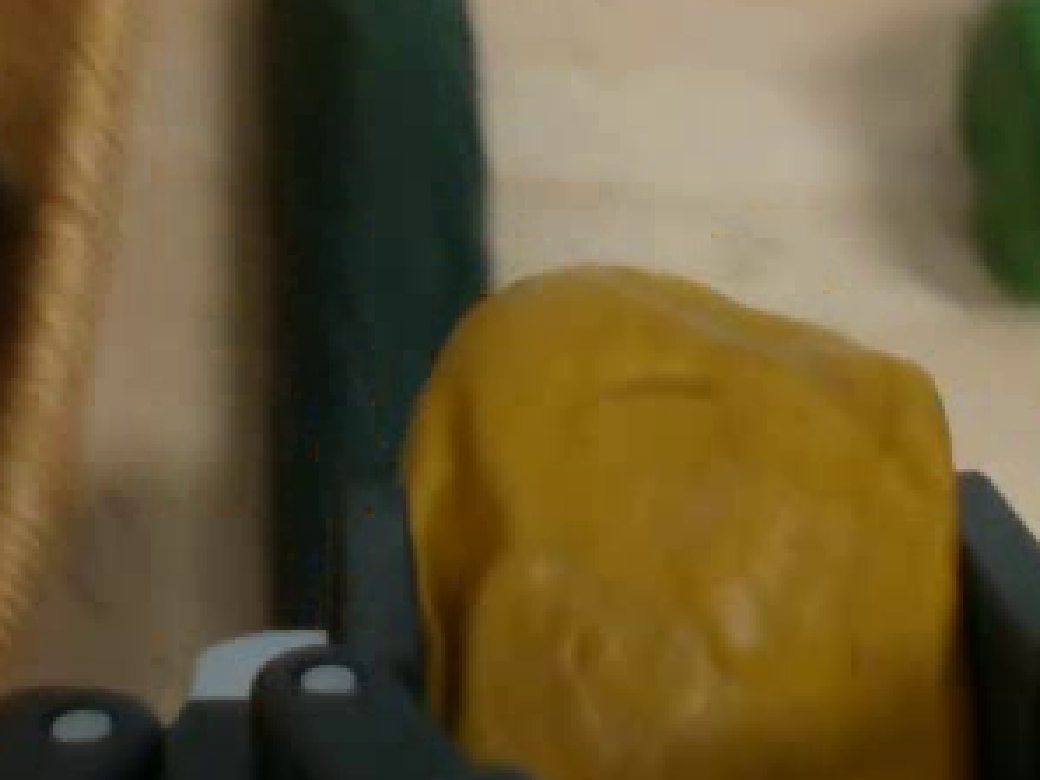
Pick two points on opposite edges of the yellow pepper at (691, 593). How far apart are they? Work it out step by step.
Real size ≈ 4.2 cm
Edge pixels: (425, 609), (952, 579)
Size in pixels = sqrt((952 - 425)^2 + (609 - 579)^2) = 528 px
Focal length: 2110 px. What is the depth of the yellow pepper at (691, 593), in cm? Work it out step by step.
Distance from the camera = focal length * real size / size in pixels = 2110 * 4.2 / 528 = 16.8 cm
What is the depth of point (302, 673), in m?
0.148
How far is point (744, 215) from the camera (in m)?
0.398
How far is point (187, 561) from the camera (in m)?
0.373
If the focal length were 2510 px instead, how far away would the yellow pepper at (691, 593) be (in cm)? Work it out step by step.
Distance from the camera = focal length * real size / size in pixels = 2510 * 4.2 / 528 = 20.0 cm
